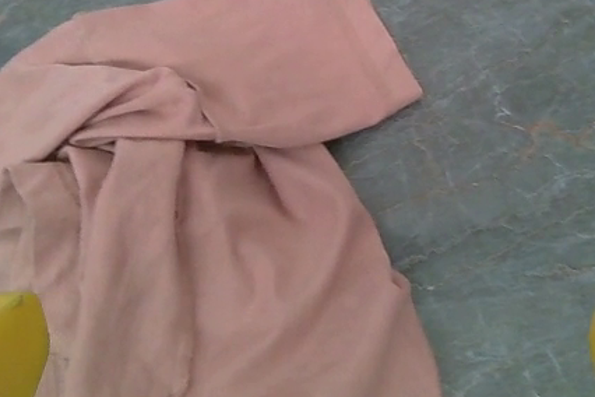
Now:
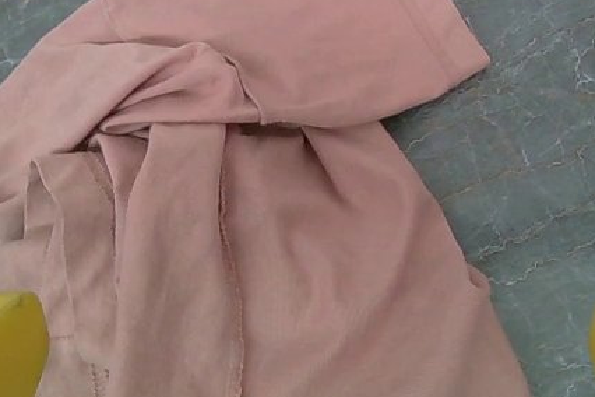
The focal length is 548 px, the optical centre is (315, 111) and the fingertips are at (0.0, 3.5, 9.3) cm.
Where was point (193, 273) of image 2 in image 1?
[149, 272]
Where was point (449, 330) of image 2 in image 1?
[373, 325]
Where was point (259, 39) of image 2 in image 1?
[218, 67]
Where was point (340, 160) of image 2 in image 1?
[286, 176]
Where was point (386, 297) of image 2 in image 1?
[320, 295]
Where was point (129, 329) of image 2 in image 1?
[90, 320]
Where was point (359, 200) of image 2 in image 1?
[301, 212]
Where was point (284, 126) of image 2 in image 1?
[237, 145]
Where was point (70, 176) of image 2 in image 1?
[41, 183]
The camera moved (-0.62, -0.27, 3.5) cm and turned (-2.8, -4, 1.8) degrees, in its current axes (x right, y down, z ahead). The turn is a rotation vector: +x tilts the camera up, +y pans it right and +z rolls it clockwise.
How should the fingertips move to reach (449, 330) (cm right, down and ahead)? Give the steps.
In image 1: (373, 325)
Lens distortion: small
Without the rotation = (373, 325) rotated by (2.8, 4, -1.8) degrees = (417, 294)
Disparity in y = 294 − 330 = -36 px
Pixels from centre = 294 − 111 = 183 px
Depth = (focal length × move down − pixels from centre × move ahead) / disparity = (548 × (-0.27) − 183 × 3.5) / (-36) = (-147.96 − 640.5) / (-36) = -788.46 / (-36) = 21.9 cm
Right of the camera = (x − centre x) × depth / focal length = (449 − 315) × 21.9 / 548 = 5.4 cm
Down from the camera = (y − centre y) × depth / focal length = (330 − 111) × 21.9 / 548 = 8.8 cm
Offset = (right, down, depth) − fingertips = (5.4, 8.8, 21.9) − (0.0, 3.5, 9.3) = (5.4, 5.3, 12.6) cm
Would closing now pinch that exact spot? no
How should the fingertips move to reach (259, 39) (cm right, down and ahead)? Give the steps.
In image 1: (218, 67)
Lens distortion: small
Without the rotation = (218, 67) rotated by (2.8, 4, -1.8) degrees = (255, 43)
Disparity in x = 255 − 259 = -4 px, too small to triangulate
Estimated depth ≈ 33.4 cm
Right of the camera = (x − centre x) × depth / focal length = (259 − 315) × 33.4 / 548 = -3.4 cm
Down from the camera = (y − centre y) × depth / focal length = (39 − 111) × 33.4 / 548 = -4.4 cm
Offset = (right, down, depth) − fingertips = (-3.4, -4.4, 33.4) − (0.0, 3.5, 9.3) = (-3.4, -7.9, 24.1) cm
Would closing now pinch that exact spot? no
